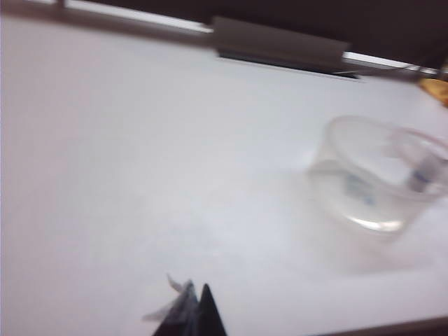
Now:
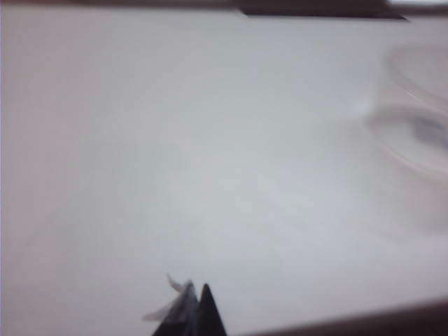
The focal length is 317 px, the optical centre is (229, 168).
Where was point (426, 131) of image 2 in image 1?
[353, 188]
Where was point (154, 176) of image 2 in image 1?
[118, 208]
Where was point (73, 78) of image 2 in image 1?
[50, 101]
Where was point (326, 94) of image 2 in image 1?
[278, 145]
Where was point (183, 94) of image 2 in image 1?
[152, 129]
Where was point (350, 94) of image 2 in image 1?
[298, 146]
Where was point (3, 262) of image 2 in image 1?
out of view
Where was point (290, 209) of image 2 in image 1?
[232, 249]
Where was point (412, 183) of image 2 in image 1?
[334, 235]
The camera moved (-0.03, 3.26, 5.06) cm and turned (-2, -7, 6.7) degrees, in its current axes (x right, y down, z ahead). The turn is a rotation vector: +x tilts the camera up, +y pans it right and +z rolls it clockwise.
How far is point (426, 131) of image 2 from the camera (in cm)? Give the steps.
Same point in image 1: (353, 188)
Lens distortion: small
Without the rotation = (353, 188) rotated by (2, 7, -6.7) degrees = (401, 160)
Shift in y = 160 - 131 = 29 px
Pixels from centre = 160 - 168 = -8 px
Depth = (focal length × move down - pixels from centre × move ahead) / shift = (317 × 3.26 - (-8) × 5.06) / 29 = (1033.42 - (-40.48)) / 29 = 1073.9 / 29 = 37.0 cm
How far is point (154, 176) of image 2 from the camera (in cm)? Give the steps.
Same point in image 1: (118, 208)
Lens distortion: small
Without the rotation = (118, 208) rotated by (2, 7, -6.7) degrees = (165, 206)
Shift in y = 206 - 176 = 30 px
Pixels from centre = 206 - 168 = 38 px
Depth = (focal length × move down - pixels from centre × move ahead) / shift = (317 × 3.26 - 38 × 5.06) / 30 = (1033.42 - 192.28) / 30 = 841.14 / 30 = 28.0 cm
